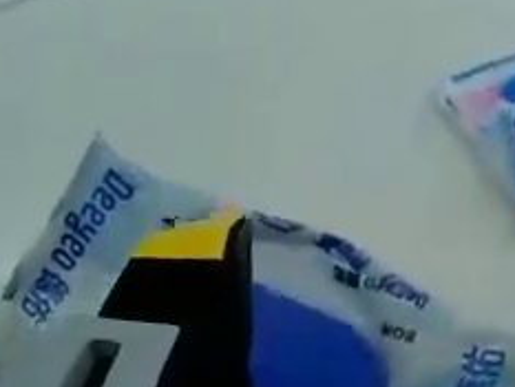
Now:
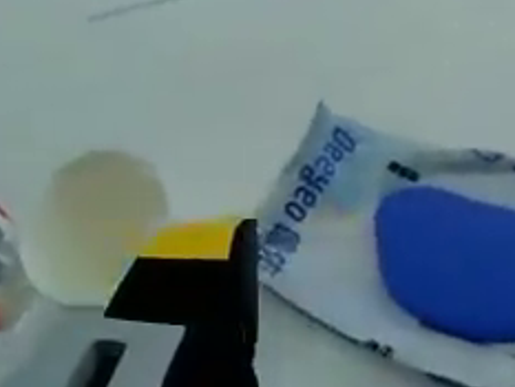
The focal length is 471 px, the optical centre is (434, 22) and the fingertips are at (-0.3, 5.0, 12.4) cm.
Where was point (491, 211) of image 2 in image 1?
[272, 298]
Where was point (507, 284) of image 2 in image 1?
out of view
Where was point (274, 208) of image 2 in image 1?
[41, 253]
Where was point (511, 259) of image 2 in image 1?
[279, 364]
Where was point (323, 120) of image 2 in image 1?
[94, 161]
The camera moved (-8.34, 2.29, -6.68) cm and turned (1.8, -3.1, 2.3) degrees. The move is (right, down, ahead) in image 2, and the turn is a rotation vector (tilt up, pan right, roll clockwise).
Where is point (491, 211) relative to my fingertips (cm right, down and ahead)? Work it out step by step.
Same point in image 1: (272, 298)
Lens distortion: too large to triangulate
Depth by eye ~ 22.5 cm
Right of the camera ~ 2.9 cm
Down from the camera ~ 9.6 cm
From the fingertips = (right, down, depth) - fingertips = (2.9, 9.6, 22.5) - (-0.3, 5.0, 12.4) = (3.2, 4.6, 10.1) cm
If I closed now, would that point be between the fingertips? no
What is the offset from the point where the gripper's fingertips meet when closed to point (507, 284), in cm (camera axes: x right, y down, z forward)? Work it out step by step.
Same point in image 1: out of view, so can't triangulate
Depth by eye ~ 19.4 cm
Right of the camera ~ 3.4 cm
Down from the camera ~ 12.2 cm
From the fingertips = (right, down, depth) - fingertips = (3.4, 12.2, 19.4) - (-0.3, 5.0, 12.4) = (3.7, 7.2, 7.0) cm
If I closed now, would that point be between the fingertips? no
